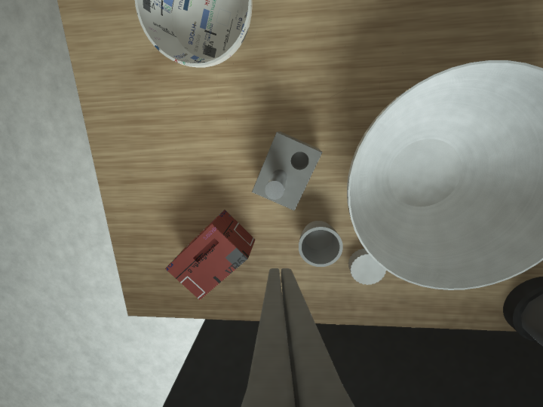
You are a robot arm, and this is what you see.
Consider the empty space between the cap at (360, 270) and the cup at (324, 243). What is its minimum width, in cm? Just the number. 2.9
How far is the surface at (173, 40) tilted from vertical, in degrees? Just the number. 29
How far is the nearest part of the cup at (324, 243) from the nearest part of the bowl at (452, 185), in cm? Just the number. 3.1
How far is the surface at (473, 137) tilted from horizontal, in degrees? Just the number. 36
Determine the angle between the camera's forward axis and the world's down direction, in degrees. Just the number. 17
